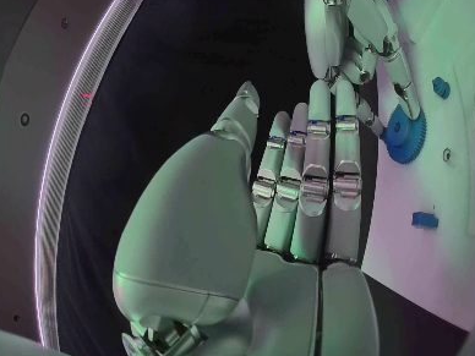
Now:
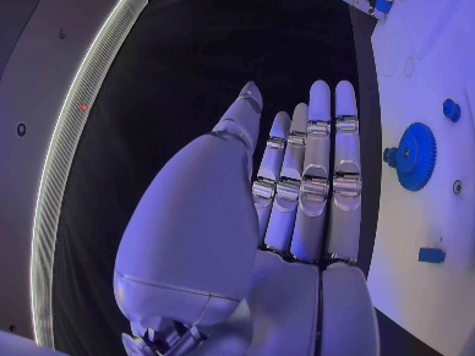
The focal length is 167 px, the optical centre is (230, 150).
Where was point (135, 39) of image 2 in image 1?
[137, 28]
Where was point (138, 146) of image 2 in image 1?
[142, 132]
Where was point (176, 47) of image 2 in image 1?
[179, 35]
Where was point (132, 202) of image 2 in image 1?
[136, 188]
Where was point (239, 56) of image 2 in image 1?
[242, 45]
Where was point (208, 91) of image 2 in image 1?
[211, 78]
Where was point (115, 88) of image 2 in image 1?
[118, 76]
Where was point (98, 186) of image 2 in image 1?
[102, 173]
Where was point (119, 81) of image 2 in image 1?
[122, 69]
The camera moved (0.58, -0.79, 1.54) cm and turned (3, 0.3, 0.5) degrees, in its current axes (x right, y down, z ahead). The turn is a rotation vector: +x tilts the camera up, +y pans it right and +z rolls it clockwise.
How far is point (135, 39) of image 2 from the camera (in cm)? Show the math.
Match in image 1: (137, 28)
Lens distortion: too large to triangulate
Depth by eye ≈ 103.0 cm
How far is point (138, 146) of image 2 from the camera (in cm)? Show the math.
Match in image 1: (142, 132)
Lens distortion: too large to triangulate
Depth by eye ≈ 68.6 cm
